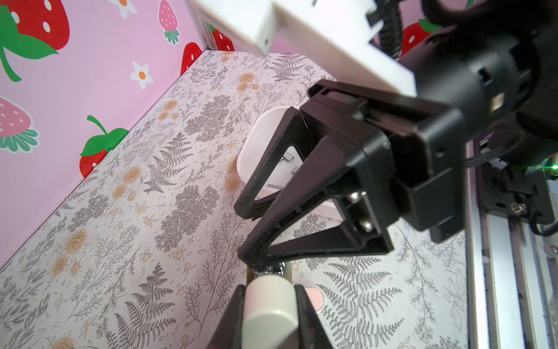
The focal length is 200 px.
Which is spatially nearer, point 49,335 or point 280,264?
point 280,264

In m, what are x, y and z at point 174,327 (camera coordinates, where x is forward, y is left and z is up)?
(0.267, 0.132, -0.185)

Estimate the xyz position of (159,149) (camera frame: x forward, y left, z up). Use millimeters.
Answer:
(454, 258, 73)

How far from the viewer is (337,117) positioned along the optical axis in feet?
0.298

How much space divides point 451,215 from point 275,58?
1.942 feet

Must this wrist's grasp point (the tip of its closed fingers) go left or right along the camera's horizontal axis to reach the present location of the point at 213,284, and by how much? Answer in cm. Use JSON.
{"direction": "left", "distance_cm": 8.3}

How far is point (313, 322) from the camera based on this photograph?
68mm

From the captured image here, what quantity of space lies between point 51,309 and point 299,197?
0.465 metres

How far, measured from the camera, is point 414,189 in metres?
0.072

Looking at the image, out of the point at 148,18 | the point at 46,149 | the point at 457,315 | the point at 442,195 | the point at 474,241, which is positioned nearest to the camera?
the point at 442,195

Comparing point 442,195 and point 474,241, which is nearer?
point 442,195

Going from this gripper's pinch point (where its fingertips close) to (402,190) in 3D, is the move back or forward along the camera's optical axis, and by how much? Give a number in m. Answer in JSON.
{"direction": "back", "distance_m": 0.017}

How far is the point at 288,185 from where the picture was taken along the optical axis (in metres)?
0.095

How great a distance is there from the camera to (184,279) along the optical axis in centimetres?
29.7

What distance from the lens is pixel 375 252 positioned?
0.103 metres

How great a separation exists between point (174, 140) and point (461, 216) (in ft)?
1.647

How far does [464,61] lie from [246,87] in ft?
1.613

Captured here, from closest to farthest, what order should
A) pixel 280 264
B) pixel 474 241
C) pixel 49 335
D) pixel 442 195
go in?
pixel 442 195
pixel 280 264
pixel 474 241
pixel 49 335

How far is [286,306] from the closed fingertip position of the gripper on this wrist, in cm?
2.5

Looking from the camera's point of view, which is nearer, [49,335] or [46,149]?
[49,335]

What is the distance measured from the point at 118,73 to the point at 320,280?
2.073 feet

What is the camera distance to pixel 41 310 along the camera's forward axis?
0.313 meters

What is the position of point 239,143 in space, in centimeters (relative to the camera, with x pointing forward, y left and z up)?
(41.7, 6.9, 7.8)

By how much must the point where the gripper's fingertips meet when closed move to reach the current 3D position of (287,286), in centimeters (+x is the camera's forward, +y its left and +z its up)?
(-1.3, -0.8, 1.1)

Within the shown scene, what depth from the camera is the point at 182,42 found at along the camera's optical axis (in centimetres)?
62.3

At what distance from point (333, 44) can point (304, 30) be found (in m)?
0.012

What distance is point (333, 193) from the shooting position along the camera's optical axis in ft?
0.272
